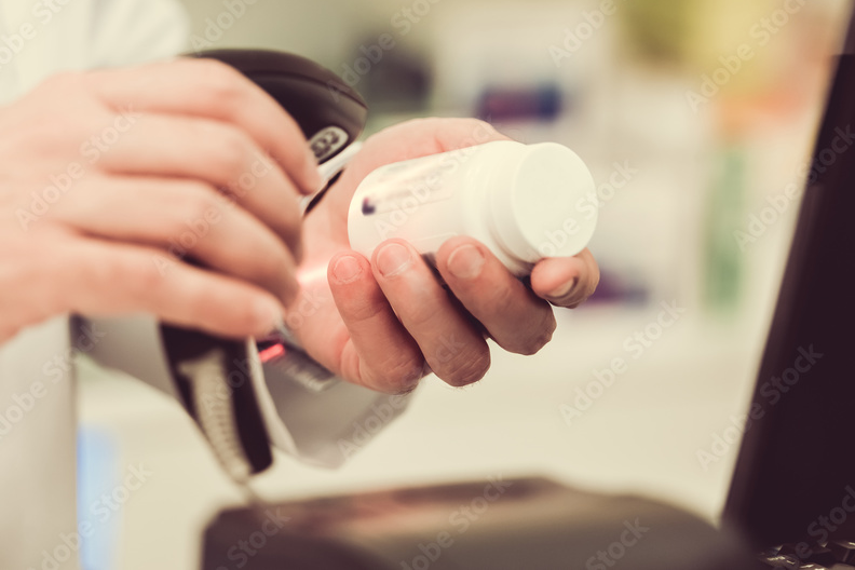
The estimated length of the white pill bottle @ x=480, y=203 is 3 inches.
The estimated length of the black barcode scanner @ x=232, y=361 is 7 inches.
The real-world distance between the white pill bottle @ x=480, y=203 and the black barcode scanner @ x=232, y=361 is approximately 6 inches.
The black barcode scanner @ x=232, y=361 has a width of 3 inches.
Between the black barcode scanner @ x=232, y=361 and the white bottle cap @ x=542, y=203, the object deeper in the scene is the black barcode scanner.
